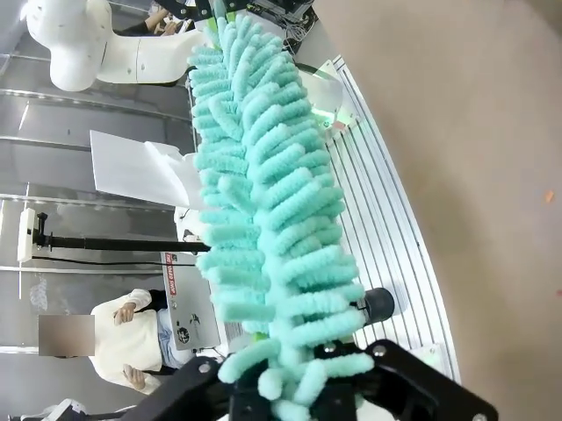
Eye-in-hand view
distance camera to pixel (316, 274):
11.1 cm
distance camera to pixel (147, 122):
295.7 cm
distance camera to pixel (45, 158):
216.7 cm
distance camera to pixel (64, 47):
38.0 cm
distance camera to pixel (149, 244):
50.3 cm
